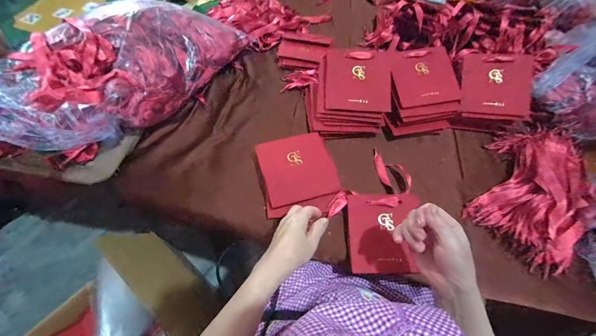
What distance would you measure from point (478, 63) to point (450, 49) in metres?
0.18

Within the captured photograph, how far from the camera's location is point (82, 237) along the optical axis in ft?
3.06

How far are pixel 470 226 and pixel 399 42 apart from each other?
1.780ft

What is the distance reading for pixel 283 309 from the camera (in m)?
0.43

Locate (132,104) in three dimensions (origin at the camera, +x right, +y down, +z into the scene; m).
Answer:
(-0.319, -0.121, 0.503)

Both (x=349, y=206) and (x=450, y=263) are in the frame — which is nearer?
(x=450, y=263)

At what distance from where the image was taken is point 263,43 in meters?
0.76

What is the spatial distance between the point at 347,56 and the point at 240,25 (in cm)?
35.8

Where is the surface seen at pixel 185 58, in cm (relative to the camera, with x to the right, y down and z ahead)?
(-24.9, -24.3, 58.1)

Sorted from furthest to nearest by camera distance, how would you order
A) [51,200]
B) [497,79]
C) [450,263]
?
[51,200], [497,79], [450,263]

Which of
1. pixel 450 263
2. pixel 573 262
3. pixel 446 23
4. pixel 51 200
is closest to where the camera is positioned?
pixel 450 263

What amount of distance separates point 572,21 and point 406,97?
40.94 inches

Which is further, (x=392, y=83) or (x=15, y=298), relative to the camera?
(x=15, y=298)

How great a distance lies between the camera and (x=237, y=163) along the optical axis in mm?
604

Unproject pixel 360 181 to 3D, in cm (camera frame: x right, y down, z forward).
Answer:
(17.0, 3.5, 71.3)

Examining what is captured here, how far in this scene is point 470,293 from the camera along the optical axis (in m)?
0.33

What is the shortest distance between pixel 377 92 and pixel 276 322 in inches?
18.98

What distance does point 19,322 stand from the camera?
0.78 meters

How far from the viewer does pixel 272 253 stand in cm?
36.8

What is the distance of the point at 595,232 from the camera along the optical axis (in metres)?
0.47

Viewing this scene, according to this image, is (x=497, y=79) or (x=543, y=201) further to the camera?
(x=497, y=79)

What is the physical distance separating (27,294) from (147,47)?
875mm

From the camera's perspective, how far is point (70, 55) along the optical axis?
0.48m
